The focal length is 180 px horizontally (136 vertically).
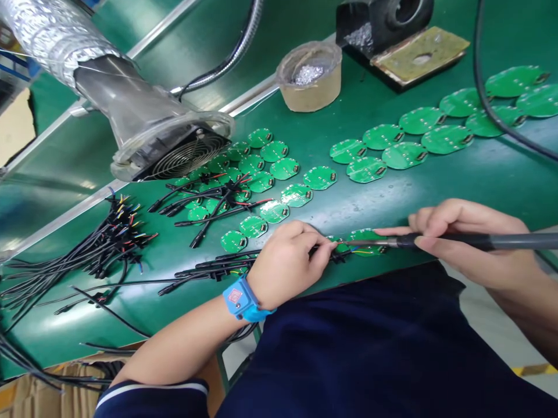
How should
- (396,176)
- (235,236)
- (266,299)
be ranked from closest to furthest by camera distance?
(266,299)
(396,176)
(235,236)

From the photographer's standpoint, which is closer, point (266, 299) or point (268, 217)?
point (266, 299)

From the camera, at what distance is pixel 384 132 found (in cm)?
24.7

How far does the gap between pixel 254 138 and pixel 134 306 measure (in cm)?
46.5

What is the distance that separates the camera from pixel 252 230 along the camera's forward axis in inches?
10.79

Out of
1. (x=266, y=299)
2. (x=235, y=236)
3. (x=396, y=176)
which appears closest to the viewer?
(x=266, y=299)

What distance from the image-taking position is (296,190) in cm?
26.7

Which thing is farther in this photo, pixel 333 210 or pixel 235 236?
pixel 235 236

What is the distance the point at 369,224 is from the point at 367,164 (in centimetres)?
10.2

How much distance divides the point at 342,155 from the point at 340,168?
0.024m

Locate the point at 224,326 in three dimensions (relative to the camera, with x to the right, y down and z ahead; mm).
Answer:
(-57, 164, 183)

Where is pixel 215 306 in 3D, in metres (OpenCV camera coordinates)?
(-0.072, 0.148, 0.198)

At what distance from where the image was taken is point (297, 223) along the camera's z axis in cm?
21.2

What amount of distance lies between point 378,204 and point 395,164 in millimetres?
67

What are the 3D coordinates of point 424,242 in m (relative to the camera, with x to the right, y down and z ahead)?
(0.120, 0.037, 0.161)

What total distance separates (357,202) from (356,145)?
10.1 centimetres

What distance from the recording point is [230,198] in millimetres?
277

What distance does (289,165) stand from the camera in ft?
0.911

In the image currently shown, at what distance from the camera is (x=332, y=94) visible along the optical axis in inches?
10.53

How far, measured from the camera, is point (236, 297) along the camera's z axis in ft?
0.561

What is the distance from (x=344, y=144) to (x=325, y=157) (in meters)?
0.032

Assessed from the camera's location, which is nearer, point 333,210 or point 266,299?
point 266,299

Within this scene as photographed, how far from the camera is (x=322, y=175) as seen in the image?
0.855ft
